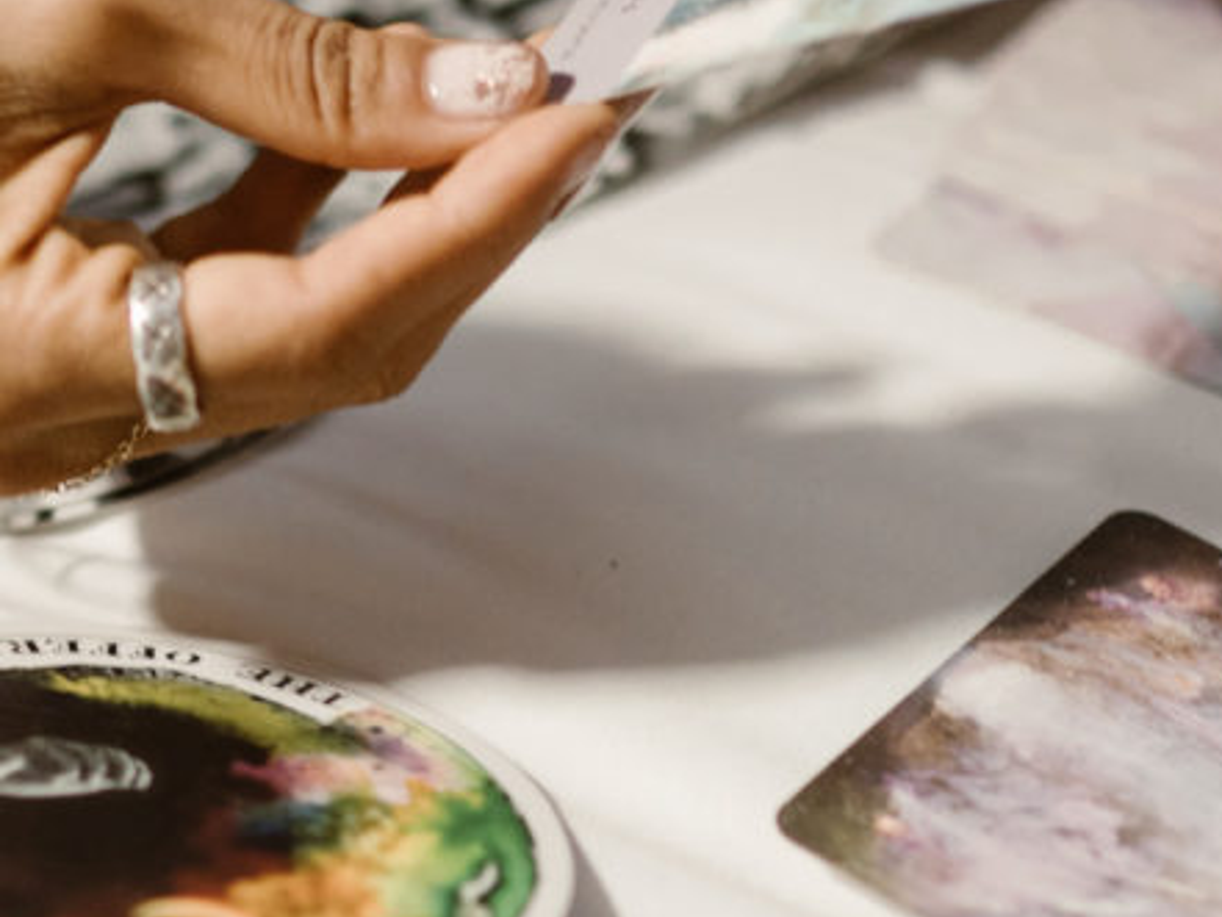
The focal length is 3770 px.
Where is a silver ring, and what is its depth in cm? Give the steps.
Location: (159, 350)
Edges: (151, 264), (173, 433)
Size in the image = sqrt((173 - 151)**2 + (433 - 264)**2) = 170 px
Real size ~ 2.0 cm
Depth = focal length * real size / size in the image = 3770 * 2.0 / 170 = 44.4 cm
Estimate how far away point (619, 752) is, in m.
0.463
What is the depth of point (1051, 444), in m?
0.518
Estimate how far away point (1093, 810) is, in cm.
45.6
